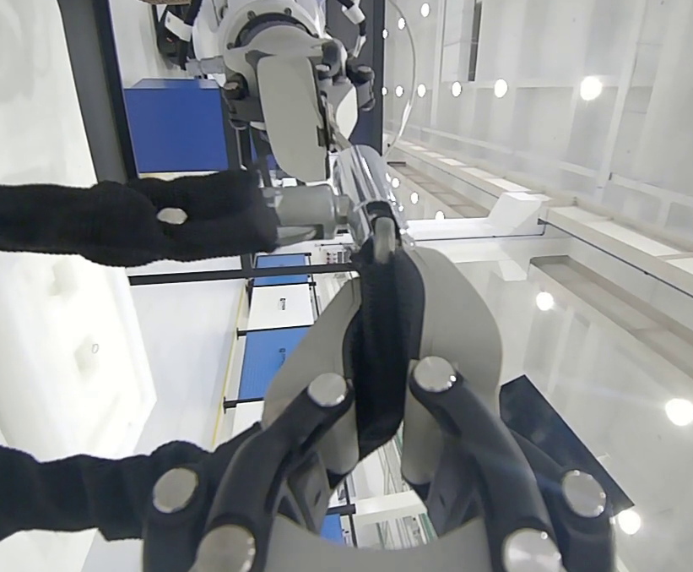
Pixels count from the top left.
distance camera to point x=164, y=106: 159 cm
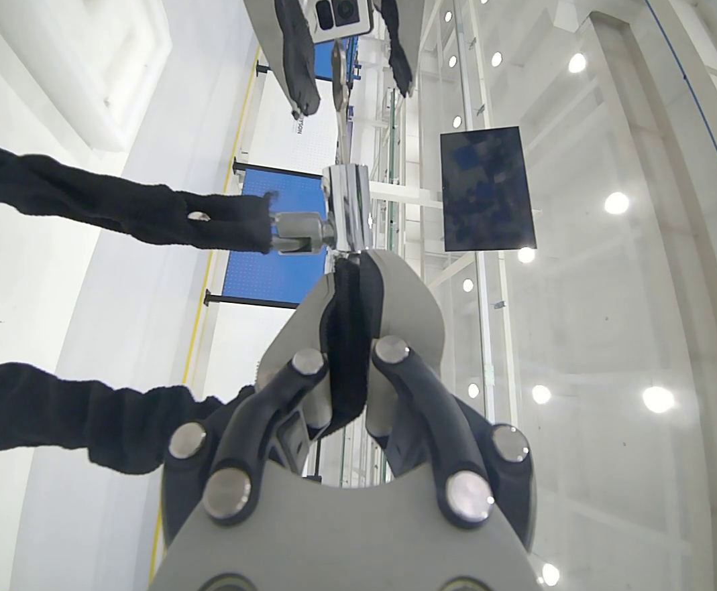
distance camera to point x=394, y=399: 9 cm
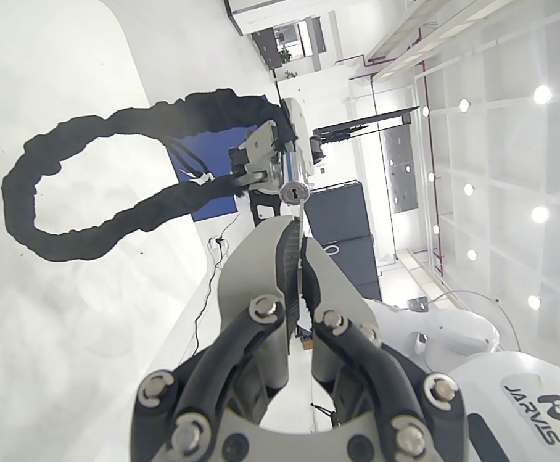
distance camera to point x=318, y=103: 669 cm
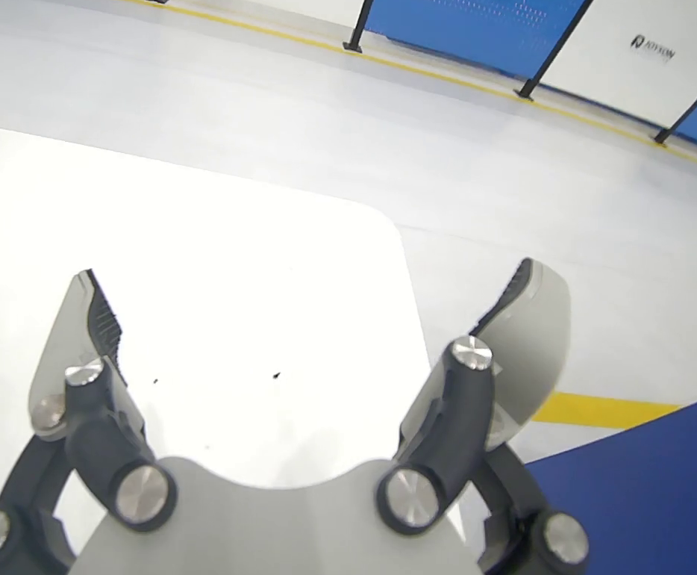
distance camera to point x=74, y=417: 7 cm
